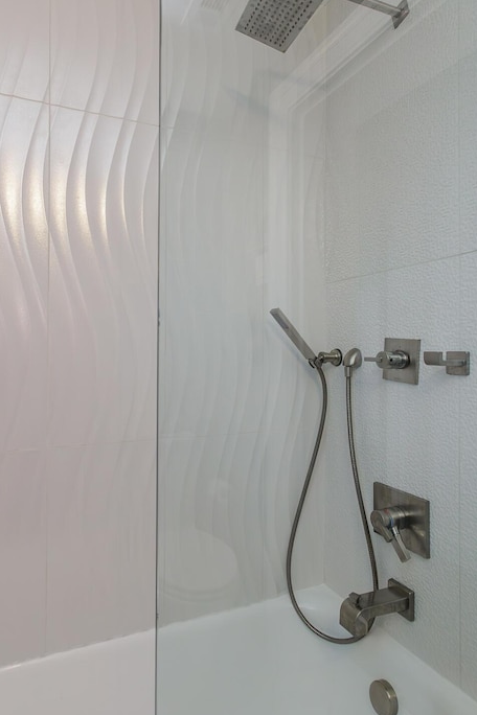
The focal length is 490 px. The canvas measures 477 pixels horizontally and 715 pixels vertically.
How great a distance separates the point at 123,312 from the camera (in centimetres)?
129

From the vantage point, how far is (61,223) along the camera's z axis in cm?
121

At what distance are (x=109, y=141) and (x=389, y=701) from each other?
54.3 inches

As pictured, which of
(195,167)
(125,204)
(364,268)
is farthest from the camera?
(125,204)

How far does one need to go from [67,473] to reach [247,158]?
0.88 metres

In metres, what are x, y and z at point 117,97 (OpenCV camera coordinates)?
(-0.33, -0.70, 1.27)

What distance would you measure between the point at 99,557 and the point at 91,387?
451 millimetres

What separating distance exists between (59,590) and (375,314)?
1.03m

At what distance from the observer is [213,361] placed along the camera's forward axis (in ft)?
2.74

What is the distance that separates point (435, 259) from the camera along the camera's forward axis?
36.5 inches

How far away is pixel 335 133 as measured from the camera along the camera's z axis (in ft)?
3.03

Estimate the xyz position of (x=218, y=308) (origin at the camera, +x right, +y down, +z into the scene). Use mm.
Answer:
(-36, -84, 829)

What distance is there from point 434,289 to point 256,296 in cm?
34

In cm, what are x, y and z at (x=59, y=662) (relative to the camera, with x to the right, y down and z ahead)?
(-45, 76, 124)

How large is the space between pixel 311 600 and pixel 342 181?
0.79 metres

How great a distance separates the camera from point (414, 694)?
926mm

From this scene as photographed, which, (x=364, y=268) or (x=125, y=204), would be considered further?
(x=125, y=204)

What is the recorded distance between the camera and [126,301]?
1293 mm

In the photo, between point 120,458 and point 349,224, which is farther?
point 120,458

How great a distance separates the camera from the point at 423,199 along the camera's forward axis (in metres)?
0.94

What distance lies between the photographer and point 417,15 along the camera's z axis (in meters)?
0.92

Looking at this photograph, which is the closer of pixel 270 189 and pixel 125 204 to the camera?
pixel 270 189

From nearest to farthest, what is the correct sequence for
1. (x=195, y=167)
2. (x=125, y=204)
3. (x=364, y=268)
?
1. (x=195, y=167)
2. (x=364, y=268)
3. (x=125, y=204)
